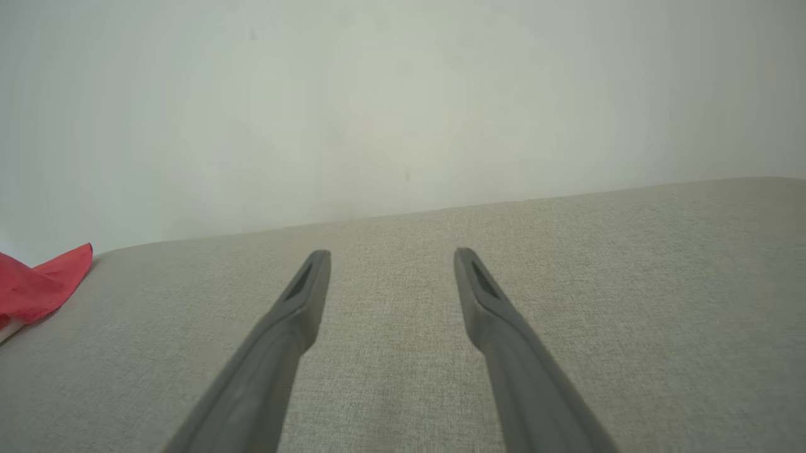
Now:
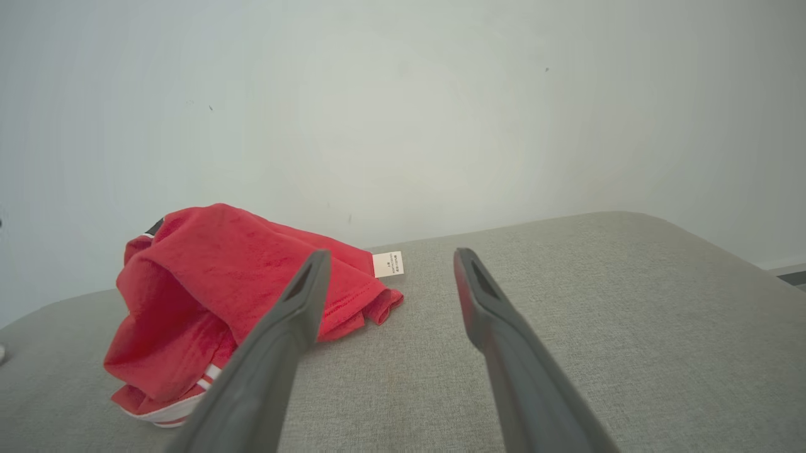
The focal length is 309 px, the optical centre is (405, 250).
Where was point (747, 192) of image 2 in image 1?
out of view
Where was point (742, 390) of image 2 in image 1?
out of view
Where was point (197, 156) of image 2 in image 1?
[240, 97]
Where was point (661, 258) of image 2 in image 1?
out of view
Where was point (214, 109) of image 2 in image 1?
[258, 38]
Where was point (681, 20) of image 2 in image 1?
out of view
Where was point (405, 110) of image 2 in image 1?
[491, 32]
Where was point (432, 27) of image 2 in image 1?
out of view
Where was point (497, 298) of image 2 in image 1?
on the gripper
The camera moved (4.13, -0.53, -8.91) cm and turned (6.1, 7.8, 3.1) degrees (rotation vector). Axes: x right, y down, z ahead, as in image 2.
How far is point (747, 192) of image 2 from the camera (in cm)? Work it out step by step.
Same point in image 1: out of view, so can't triangulate
Depth by eye: about 58.2 cm
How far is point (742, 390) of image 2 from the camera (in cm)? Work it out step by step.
Same point in image 1: out of view, so can't triangulate
Depth by eye: about 18.4 cm
